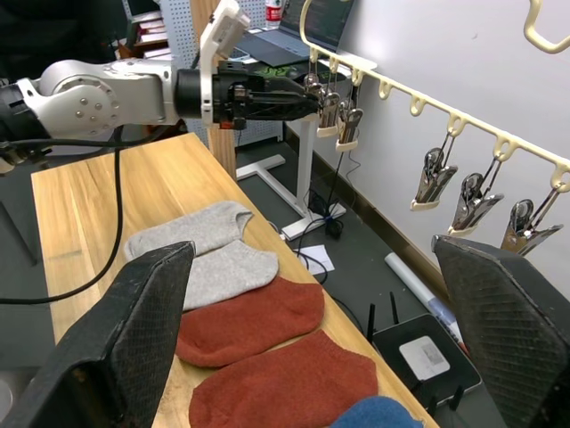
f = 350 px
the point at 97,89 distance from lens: 11.2 inches
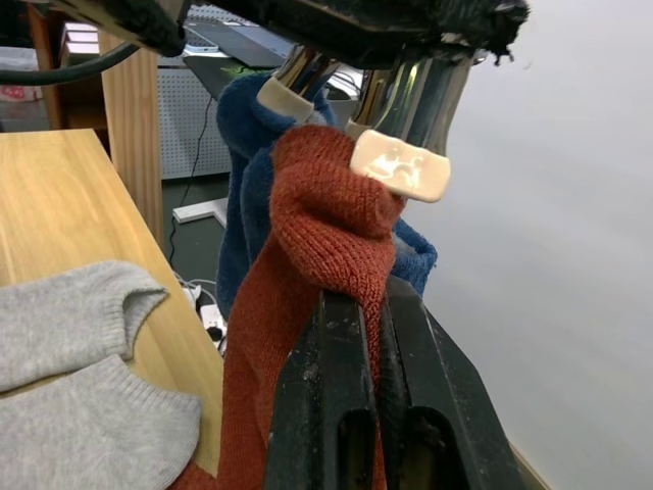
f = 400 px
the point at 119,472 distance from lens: 7.3 inches
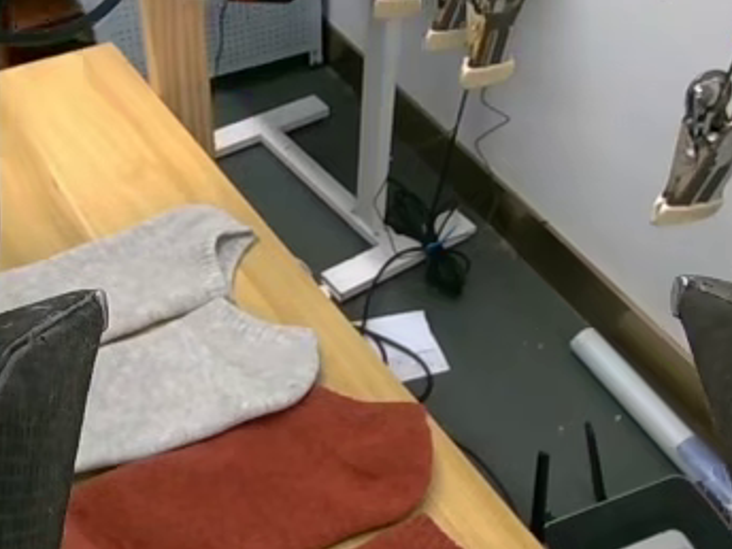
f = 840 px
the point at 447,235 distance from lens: 57.8 inches
